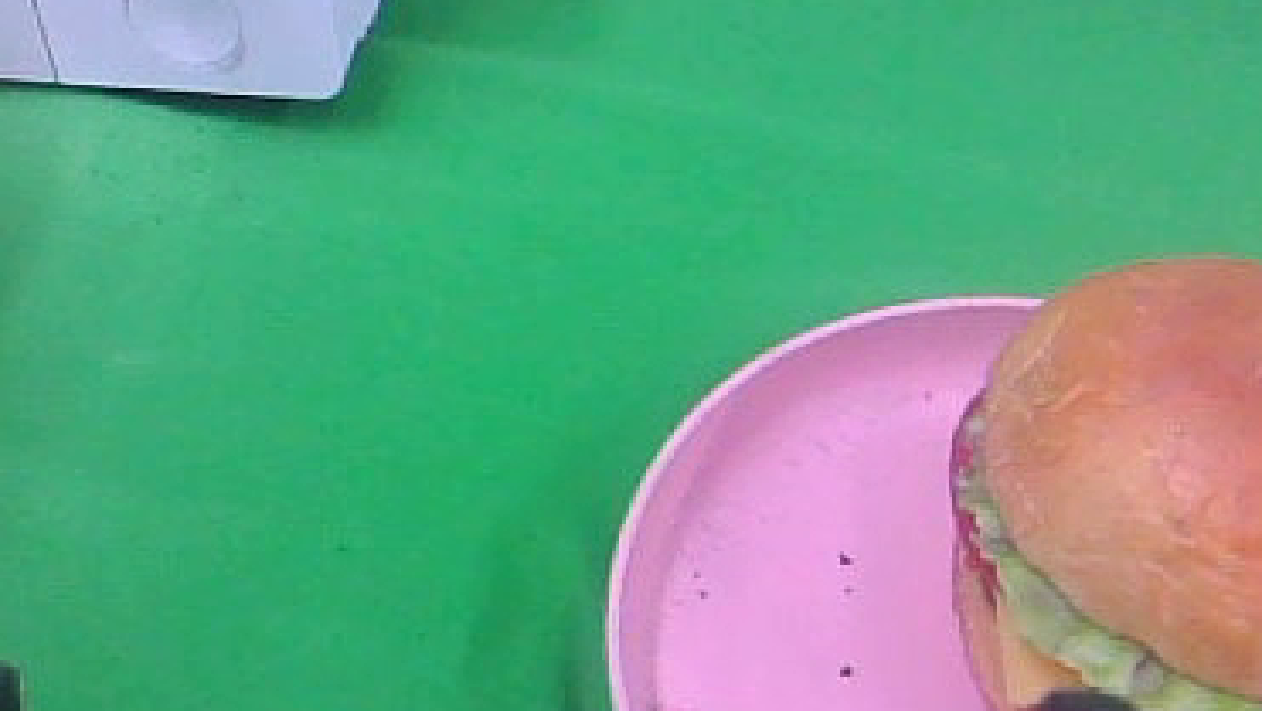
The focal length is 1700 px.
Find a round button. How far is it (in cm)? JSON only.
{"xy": [185, 22], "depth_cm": 51.4}
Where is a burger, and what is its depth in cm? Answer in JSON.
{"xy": [1229, 498], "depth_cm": 33.7}
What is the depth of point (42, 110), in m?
0.56
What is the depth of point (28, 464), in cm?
47.1
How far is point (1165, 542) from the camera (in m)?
0.34
